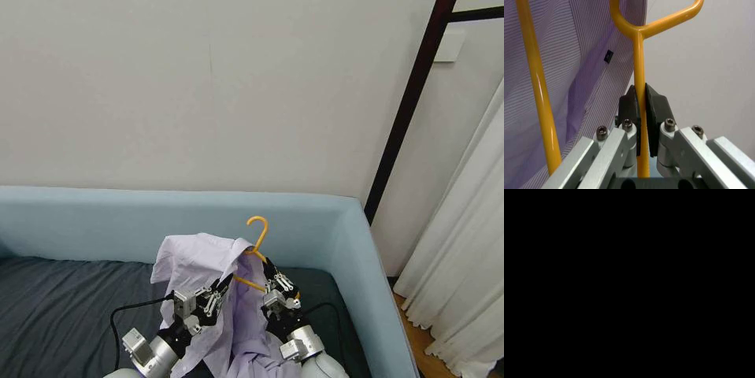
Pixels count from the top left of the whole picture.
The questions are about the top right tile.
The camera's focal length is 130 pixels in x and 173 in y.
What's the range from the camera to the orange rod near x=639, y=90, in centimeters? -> 13.2
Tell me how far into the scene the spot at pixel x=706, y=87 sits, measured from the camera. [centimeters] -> 60.6
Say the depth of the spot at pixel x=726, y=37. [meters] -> 0.605
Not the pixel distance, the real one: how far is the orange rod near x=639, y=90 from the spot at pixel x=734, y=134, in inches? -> 26.2
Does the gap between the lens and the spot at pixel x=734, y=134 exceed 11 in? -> Yes.
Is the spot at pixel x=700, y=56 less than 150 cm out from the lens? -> Yes.
